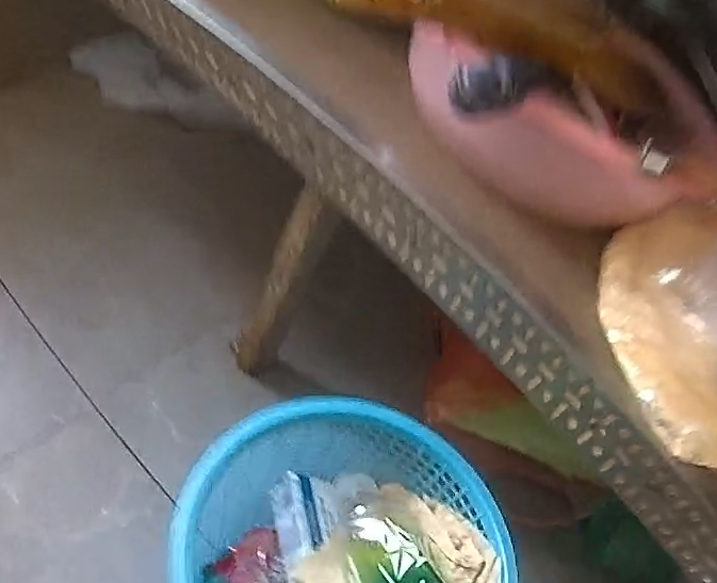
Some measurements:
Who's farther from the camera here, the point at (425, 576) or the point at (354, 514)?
The point at (354, 514)
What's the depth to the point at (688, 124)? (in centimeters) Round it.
About 44 cm
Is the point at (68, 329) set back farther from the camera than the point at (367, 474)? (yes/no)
Yes
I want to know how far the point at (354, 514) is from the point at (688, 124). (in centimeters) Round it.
About 39 cm
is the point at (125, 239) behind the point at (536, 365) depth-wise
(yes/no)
Yes
